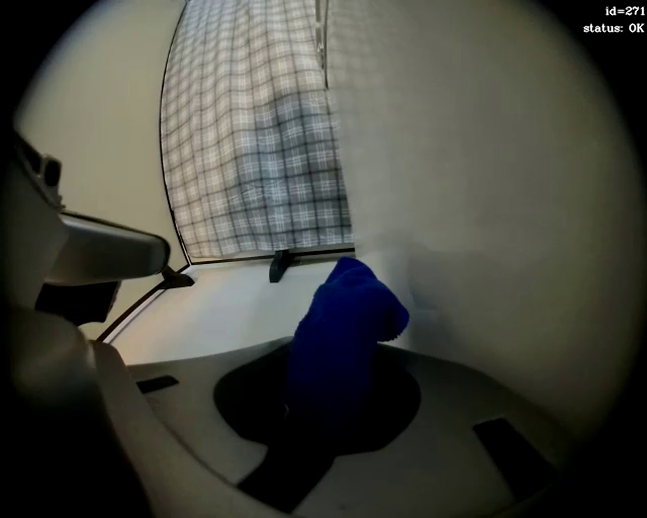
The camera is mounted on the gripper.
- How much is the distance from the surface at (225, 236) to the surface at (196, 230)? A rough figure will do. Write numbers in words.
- Fourteen centimetres.
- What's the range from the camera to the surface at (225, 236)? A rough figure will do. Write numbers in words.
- Forty-four centimetres.
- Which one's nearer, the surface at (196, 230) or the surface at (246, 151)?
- The surface at (246, 151).
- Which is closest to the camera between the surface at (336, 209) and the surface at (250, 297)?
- The surface at (250, 297).
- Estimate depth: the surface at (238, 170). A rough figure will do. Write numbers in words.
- Thirty-six centimetres.
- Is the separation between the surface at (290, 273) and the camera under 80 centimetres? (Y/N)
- Y.
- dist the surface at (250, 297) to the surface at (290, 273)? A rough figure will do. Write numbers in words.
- Twelve centimetres.
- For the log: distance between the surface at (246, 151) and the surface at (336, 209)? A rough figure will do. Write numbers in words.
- Thirty centimetres.
